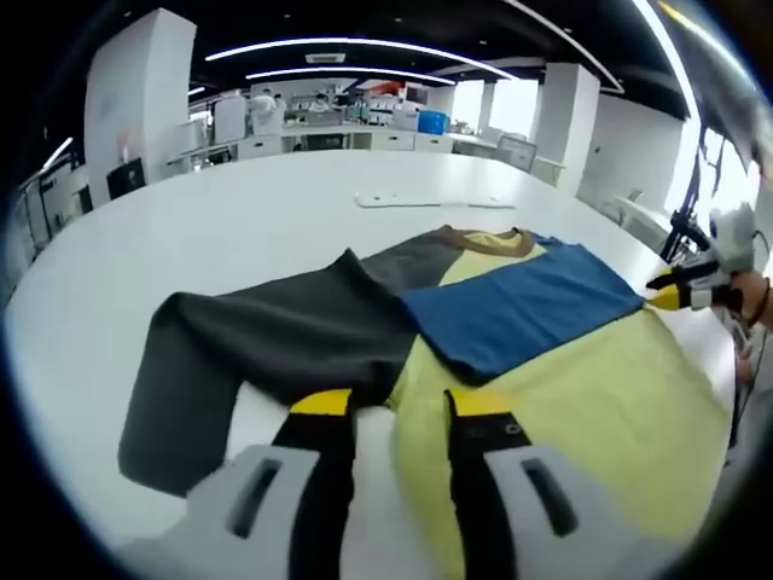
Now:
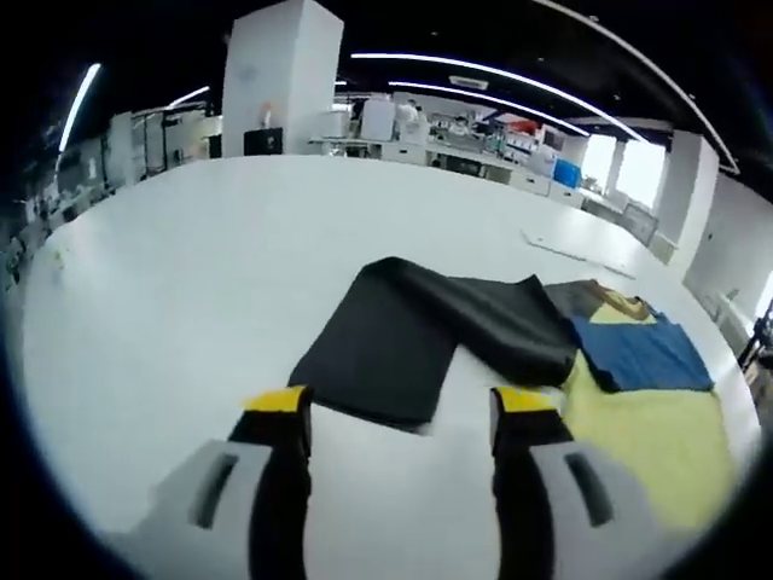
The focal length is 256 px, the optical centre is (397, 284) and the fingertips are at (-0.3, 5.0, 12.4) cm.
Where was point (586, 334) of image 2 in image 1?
[427, 309]
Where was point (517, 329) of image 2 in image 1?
[314, 339]
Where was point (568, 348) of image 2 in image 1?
[396, 342]
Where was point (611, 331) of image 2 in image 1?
[478, 286]
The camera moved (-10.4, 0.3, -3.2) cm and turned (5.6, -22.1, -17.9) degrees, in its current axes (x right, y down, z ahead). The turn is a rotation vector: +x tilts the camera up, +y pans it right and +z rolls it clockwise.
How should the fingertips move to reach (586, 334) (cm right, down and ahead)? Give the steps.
In image 1: (427, 309)
Lens distortion: too large to triangulate
Depth by eye ~ 19.6 cm
Right of the camera ~ 18.4 cm
Down from the camera ~ 4.9 cm
Offset = (right, down, depth) - fingertips = (18.4, 4.9, 19.6) - (-0.3, 5.0, 12.4) = (18.7, -0.1, 7.2) cm
If I closed now, would that point be between the fingertips? no
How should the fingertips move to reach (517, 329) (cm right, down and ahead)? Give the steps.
In image 1: (314, 339)
Lens distortion: too large to triangulate
Depth by eye ~ 19.2 cm
Right of the camera ~ 9.9 cm
Down from the camera ~ 3.7 cm
Offset = (right, down, depth) - fingertips = (9.9, 3.7, 19.2) - (-0.3, 5.0, 12.4) = (10.2, -1.3, 6.8) cm
If I closed now, would that point be between the fingertips? no
